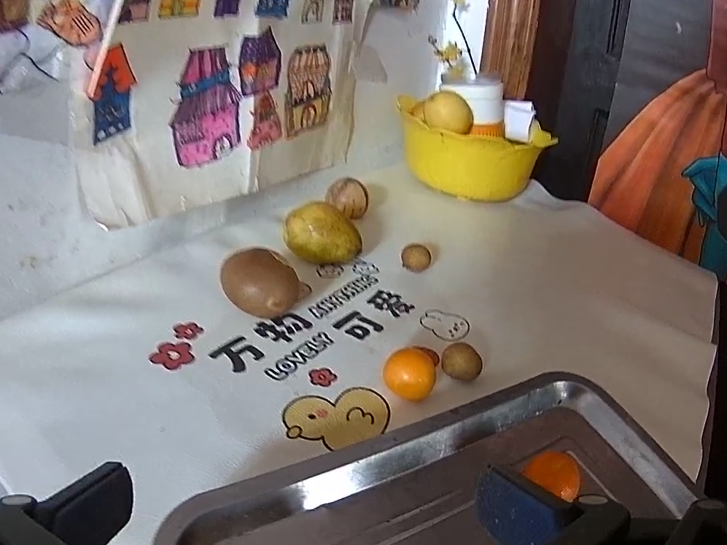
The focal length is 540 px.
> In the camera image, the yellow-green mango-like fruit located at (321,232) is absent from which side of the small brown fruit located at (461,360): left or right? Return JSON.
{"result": "right"}
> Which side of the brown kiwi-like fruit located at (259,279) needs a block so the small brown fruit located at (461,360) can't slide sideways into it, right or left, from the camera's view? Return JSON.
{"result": "right"}
